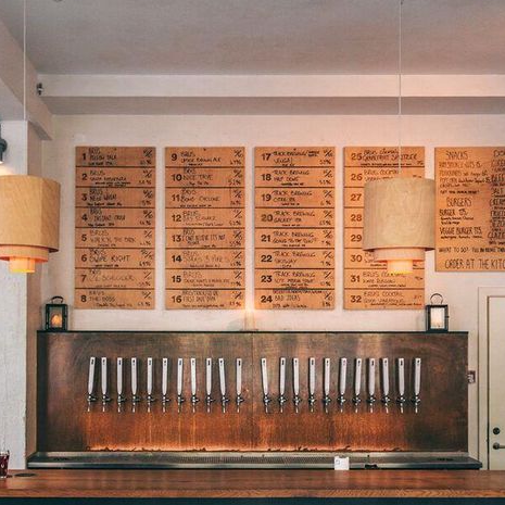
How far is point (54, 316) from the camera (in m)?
5.266
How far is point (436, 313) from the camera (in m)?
5.273
